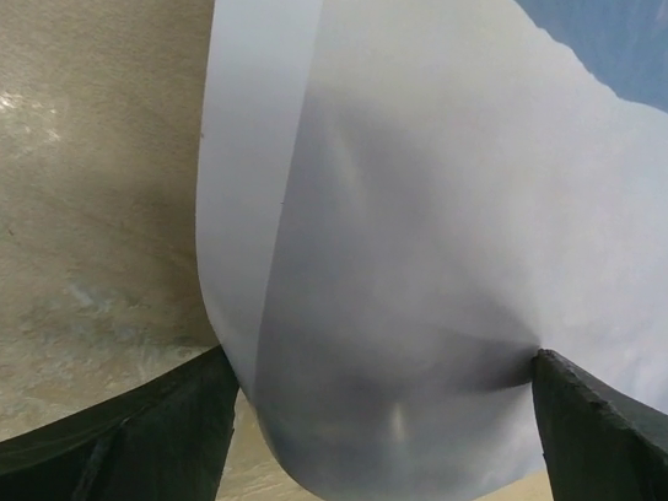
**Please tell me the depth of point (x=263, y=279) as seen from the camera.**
0.143 meters

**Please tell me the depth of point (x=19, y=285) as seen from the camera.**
0.139 meters

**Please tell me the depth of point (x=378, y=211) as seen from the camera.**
0.139 meters

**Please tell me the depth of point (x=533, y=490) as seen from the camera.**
0.232 meters

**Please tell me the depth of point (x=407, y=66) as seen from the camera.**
0.125 meters

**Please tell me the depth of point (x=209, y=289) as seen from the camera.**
0.144 meters

